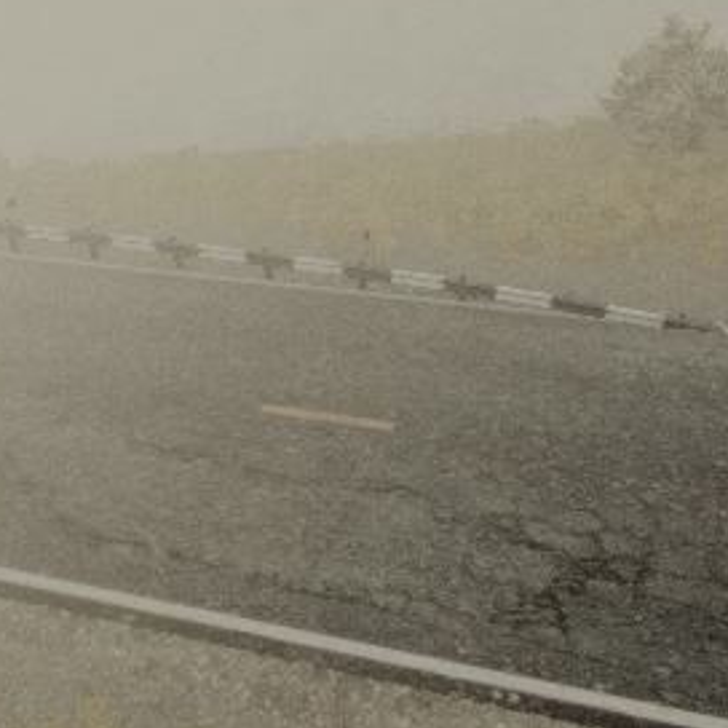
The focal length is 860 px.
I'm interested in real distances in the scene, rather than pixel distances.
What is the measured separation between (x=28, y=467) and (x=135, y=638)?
374 centimetres

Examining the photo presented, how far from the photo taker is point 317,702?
10.5 m

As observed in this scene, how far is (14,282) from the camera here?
18.2 meters

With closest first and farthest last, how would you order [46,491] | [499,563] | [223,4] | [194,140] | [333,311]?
[499,563] < [46,491] < [333,311] < [194,140] < [223,4]

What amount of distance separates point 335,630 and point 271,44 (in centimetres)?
2603

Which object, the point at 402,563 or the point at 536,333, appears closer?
the point at 402,563

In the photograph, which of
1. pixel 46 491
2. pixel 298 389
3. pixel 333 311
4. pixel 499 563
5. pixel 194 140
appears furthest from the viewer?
pixel 194 140

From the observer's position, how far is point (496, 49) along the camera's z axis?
29.0m

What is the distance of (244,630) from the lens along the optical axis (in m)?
11.2

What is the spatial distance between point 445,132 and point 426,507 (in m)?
14.1

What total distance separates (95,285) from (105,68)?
54.8 ft

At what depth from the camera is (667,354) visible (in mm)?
14293

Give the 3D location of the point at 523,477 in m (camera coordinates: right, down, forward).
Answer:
(2.34, 1.58, 12.46)

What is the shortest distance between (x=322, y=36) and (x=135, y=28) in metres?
8.73

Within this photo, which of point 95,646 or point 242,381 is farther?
point 242,381

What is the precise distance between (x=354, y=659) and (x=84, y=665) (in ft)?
11.0

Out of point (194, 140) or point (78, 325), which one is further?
point (194, 140)

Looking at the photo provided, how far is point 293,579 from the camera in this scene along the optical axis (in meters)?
11.7

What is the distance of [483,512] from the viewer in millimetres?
12068

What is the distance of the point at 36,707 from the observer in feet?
36.0

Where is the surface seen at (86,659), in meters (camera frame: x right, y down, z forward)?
(-3.35, 3.55, 11.40)

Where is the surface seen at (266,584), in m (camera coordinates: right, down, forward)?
(-1.21, 2.78, 11.68)

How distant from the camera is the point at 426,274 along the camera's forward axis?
15.9 meters
